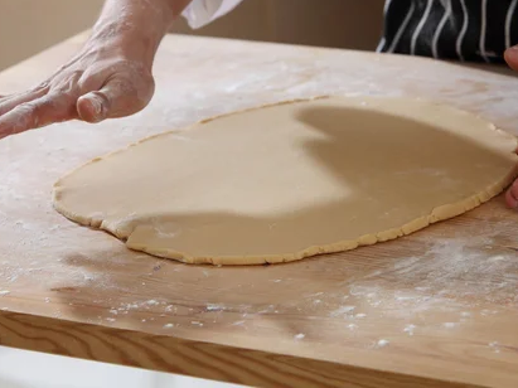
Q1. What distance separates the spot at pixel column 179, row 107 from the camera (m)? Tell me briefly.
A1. I'd estimate 1.6 meters.

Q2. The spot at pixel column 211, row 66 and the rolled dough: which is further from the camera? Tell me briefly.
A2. The more distant is the spot at pixel column 211, row 66.

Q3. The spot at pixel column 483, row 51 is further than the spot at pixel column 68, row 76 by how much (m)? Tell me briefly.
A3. 0.3 meters.

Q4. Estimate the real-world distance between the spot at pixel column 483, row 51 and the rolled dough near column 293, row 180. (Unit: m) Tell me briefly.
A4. Around 0.4 meters.

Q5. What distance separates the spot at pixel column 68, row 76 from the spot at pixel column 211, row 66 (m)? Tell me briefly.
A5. The distance is about 0.4 meters.

